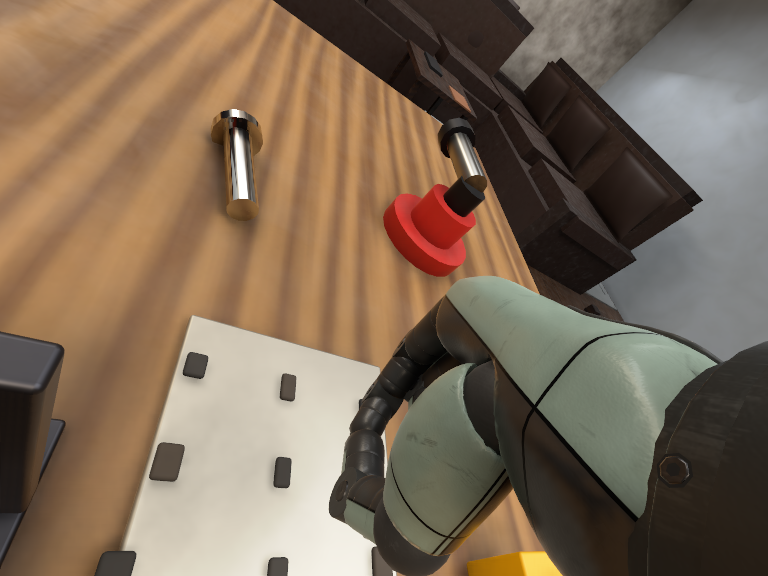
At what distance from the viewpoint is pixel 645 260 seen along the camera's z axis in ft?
12.525

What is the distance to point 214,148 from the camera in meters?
0.338

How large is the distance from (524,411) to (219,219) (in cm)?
28.1

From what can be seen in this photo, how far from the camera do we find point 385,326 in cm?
33.8

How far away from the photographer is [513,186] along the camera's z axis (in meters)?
3.218

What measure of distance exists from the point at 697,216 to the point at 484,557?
14.555ft

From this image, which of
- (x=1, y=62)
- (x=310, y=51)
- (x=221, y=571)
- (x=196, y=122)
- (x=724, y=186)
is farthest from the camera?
(x=724, y=186)

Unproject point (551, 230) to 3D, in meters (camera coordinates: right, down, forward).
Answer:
(1.219, -0.418, 2.798)

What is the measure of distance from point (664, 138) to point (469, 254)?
480.6cm

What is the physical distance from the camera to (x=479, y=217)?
635mm

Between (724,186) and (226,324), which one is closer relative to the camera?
(226,324)

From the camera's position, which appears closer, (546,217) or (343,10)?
(546,217)

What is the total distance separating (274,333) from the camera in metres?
0.265

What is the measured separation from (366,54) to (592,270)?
105.11 inches

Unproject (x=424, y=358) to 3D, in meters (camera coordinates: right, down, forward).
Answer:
(0.017, 0.030, 0.164)

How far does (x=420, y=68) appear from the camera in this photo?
2678 mm

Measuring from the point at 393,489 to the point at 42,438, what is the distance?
0.098 metres

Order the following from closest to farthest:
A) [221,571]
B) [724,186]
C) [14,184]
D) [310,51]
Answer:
[221,571] → [14,184] → [310,51] → [724,186]

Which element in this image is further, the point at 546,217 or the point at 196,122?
the point at 546,217

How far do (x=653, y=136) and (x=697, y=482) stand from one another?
5324 millimetres

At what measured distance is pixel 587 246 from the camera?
9.513 feet

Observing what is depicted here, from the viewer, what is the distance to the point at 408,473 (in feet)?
0.301

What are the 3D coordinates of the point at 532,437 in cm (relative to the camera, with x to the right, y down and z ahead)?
(2.5, 2.5, 6.5)
